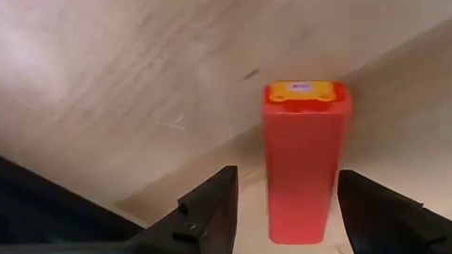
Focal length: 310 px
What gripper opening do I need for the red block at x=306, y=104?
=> 22mm
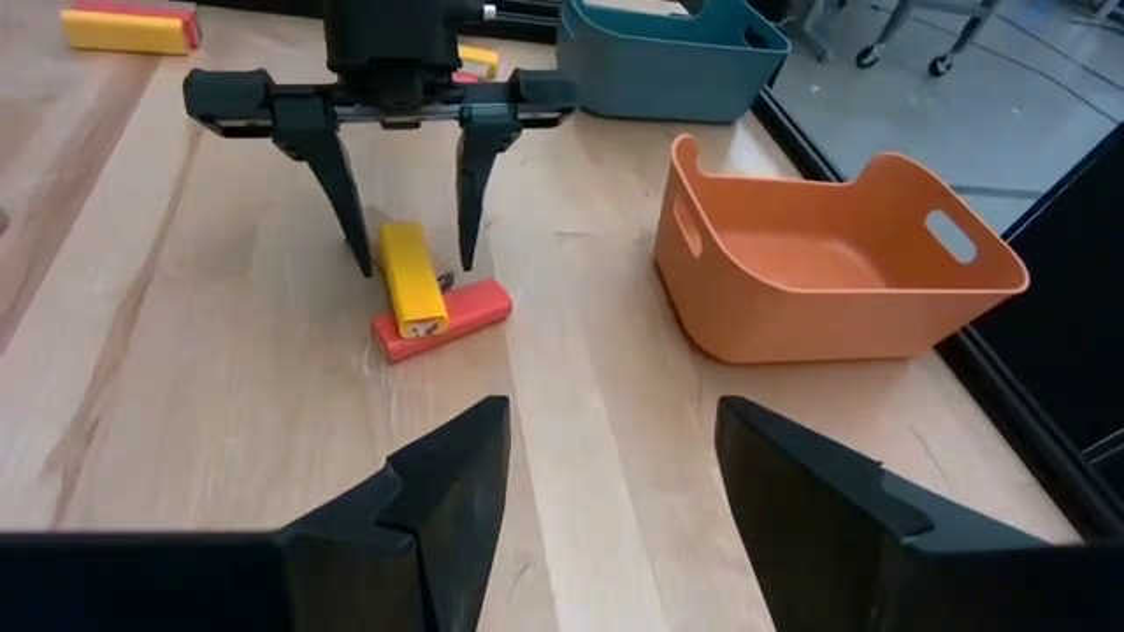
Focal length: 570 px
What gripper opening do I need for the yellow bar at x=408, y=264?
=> 25mm
